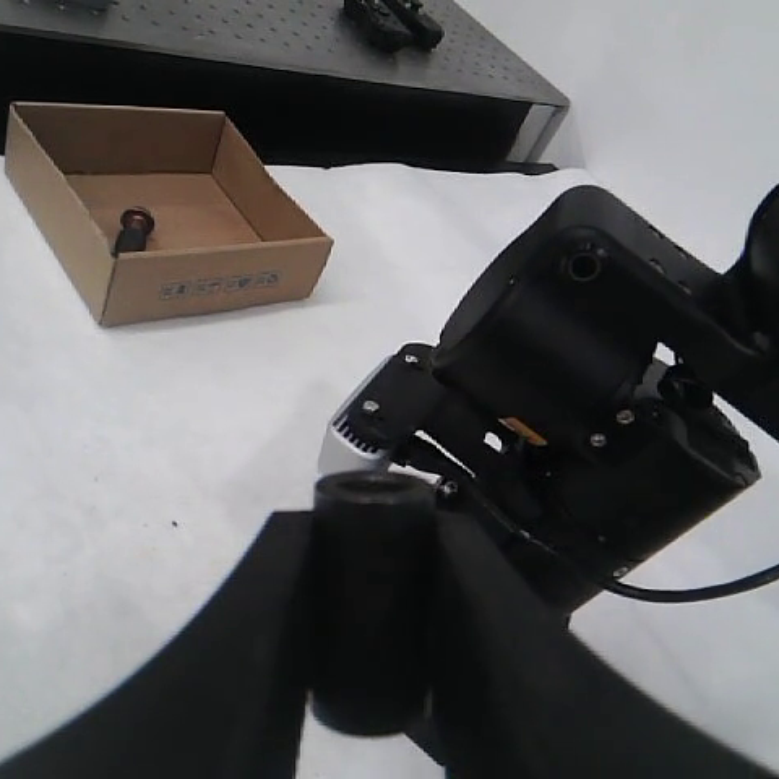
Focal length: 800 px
Can I get the width of the box at (198,268)? Tell me briefly.
Answer: 17.1 cm or so.
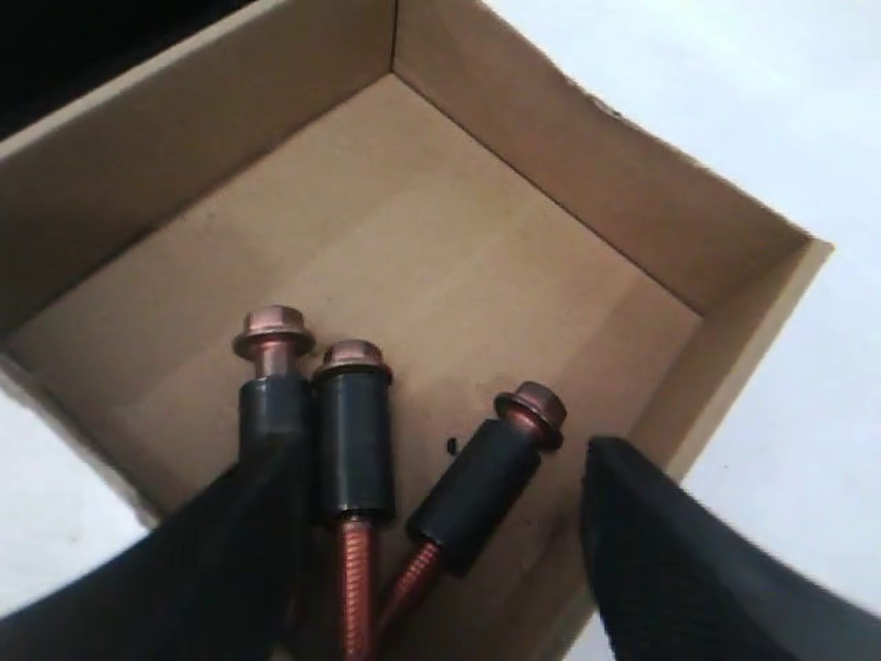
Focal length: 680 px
Can I get the width of the copper bolt at (277,336)? Tell me briefly.
Answer: 1.8 cm or so.
